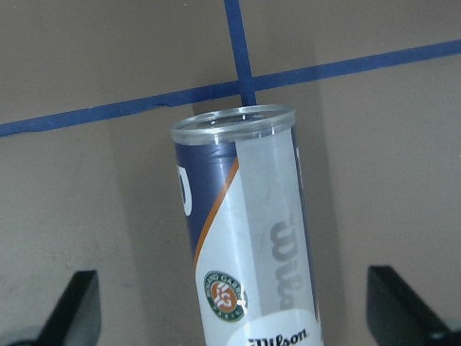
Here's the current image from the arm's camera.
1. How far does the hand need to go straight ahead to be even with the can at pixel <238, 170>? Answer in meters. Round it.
0.08 meters
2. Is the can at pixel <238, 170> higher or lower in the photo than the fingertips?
higher
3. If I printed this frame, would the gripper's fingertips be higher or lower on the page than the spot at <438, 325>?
higher
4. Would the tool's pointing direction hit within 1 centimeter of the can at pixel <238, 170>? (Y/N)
N
